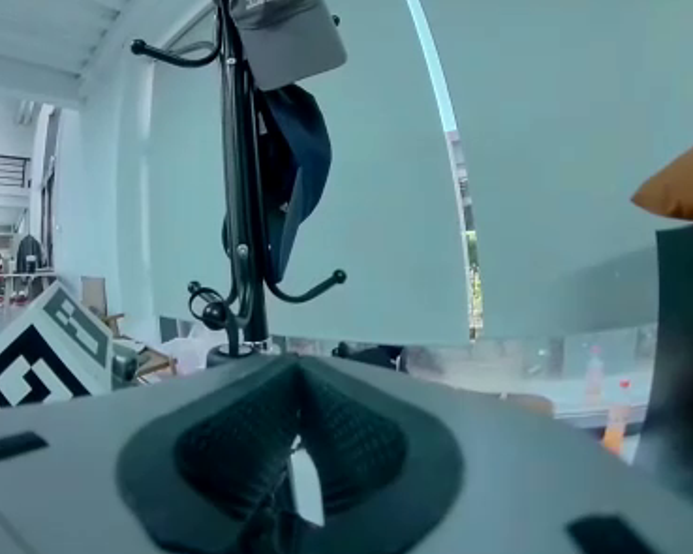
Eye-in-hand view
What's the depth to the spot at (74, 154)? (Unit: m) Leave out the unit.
1.697

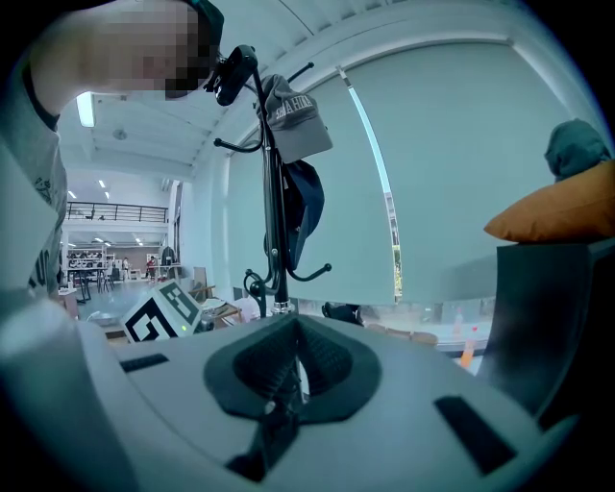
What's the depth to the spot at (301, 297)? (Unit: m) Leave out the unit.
1.007

